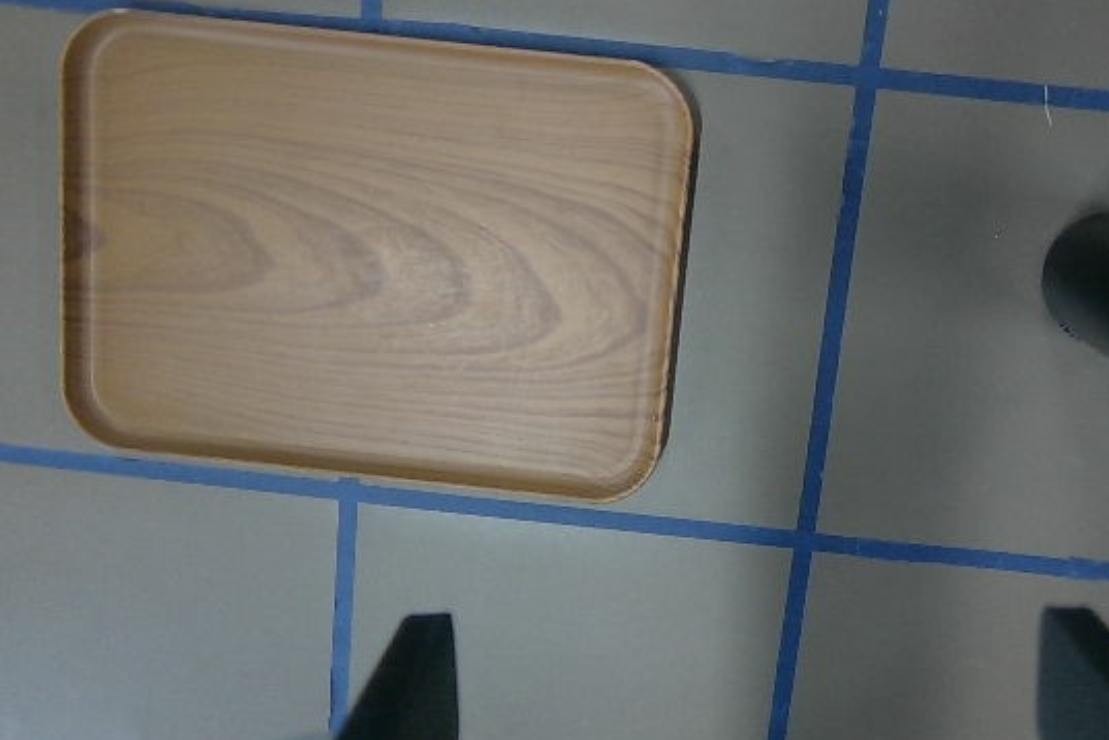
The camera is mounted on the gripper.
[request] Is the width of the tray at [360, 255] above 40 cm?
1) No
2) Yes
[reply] 1) No
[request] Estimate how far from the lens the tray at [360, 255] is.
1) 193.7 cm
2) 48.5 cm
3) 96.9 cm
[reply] 2) 48.5 cm
